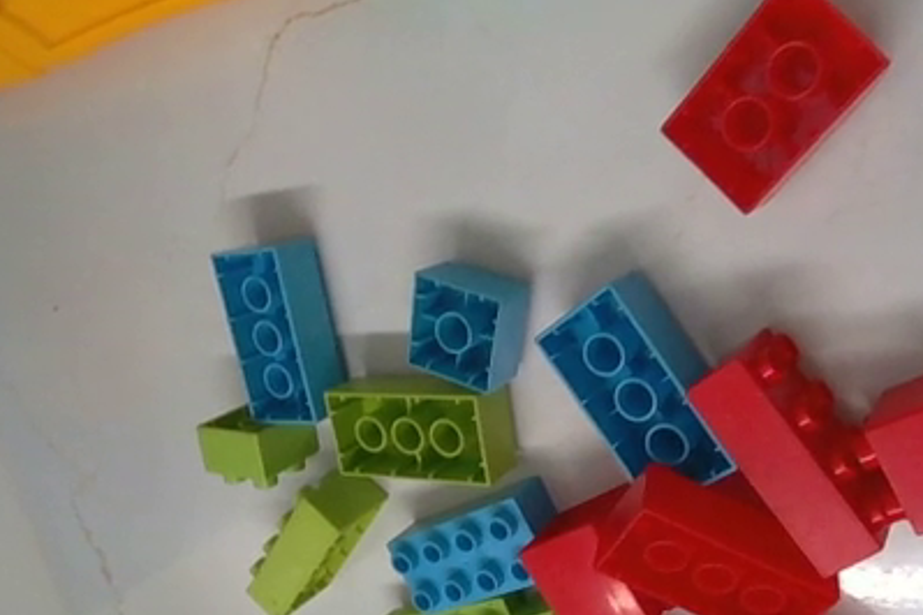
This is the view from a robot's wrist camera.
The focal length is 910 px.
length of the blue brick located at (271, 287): 64 millimetres
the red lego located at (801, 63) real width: 31 millimetres
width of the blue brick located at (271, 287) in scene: 38 millimetres
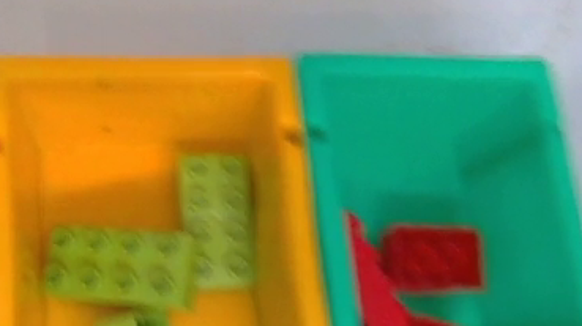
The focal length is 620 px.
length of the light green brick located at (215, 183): 63 millimetres
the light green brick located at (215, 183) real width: 32 millimetres
